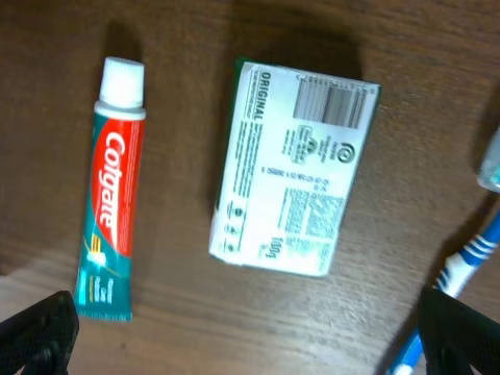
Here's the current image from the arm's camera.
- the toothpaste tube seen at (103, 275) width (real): 2.1 centimeters.
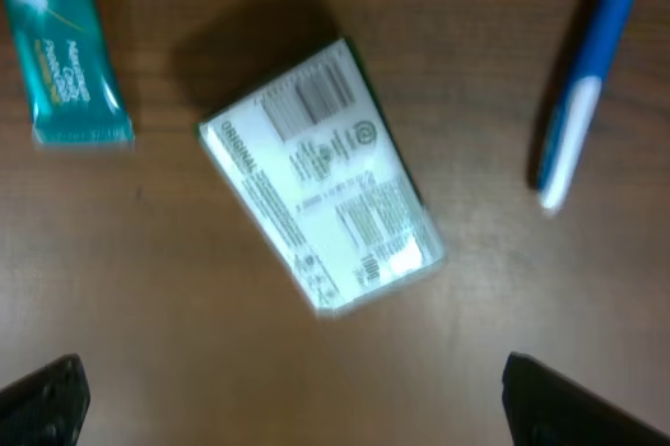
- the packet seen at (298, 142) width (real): 5.2 centimeters.
